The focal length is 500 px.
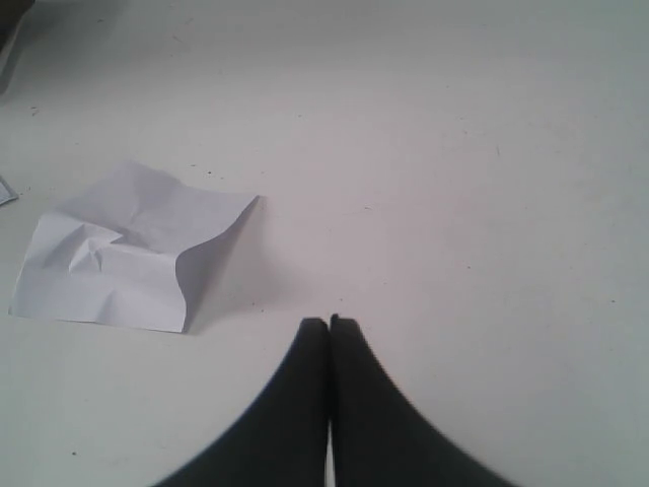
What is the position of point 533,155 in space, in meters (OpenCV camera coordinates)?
(0.162, -0.050, 0.385)

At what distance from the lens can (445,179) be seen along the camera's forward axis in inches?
14.43

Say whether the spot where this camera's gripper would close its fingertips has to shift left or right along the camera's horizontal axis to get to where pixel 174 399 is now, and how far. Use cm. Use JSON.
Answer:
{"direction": "left", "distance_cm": 7.5}

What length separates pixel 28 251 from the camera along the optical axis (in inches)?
11.81

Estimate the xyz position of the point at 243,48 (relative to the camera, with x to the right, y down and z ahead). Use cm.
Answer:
(-8.2, -18.0, 52.1)

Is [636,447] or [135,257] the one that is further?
[135,257]

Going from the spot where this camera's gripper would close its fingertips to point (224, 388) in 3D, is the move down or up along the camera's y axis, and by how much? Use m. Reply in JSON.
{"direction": "down", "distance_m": 0.052}

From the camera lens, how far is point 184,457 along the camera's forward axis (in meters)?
0.23

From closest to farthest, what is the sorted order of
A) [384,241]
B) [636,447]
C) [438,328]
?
[636,447]
[438,328]
[384,241]

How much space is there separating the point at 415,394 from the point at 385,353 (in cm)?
2.6

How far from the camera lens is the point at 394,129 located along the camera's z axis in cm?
41.4

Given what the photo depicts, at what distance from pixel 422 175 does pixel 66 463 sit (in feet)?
0.91

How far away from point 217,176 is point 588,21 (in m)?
0.45

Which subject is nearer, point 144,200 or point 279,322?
point 279,322

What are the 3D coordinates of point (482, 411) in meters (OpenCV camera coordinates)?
(0.076, 0.090, 0.239)

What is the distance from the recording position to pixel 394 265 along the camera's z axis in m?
0.31

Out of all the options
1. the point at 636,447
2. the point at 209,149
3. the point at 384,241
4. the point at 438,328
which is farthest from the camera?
the point at 209,149

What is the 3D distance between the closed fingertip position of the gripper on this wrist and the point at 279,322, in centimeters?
16.3

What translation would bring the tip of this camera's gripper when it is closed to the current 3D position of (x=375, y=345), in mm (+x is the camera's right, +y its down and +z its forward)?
(27, 34, 147)

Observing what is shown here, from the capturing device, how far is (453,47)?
0.52 metres

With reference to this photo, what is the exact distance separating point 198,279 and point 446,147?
219 millimetres

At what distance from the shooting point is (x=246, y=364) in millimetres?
260

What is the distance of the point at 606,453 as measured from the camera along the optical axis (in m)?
0.22

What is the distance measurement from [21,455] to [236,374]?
0.10 m

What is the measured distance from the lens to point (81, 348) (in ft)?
0.89

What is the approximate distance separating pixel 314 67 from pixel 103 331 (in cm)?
32.1

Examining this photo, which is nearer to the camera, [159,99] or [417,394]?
[417,394]
